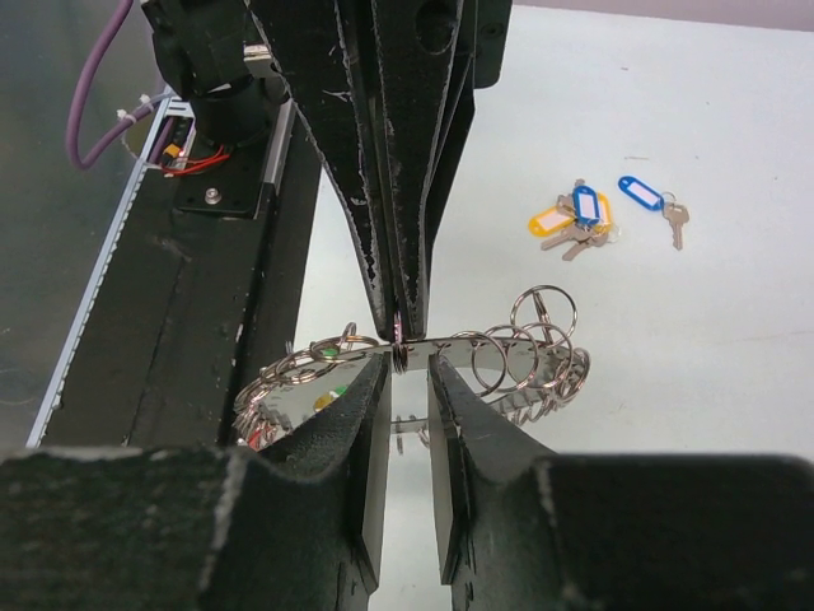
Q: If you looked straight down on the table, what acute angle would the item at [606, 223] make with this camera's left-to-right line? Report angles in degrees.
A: 73
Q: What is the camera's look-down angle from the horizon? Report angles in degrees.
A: 62
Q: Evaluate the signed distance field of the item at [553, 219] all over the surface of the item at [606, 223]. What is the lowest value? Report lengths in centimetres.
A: 2.0
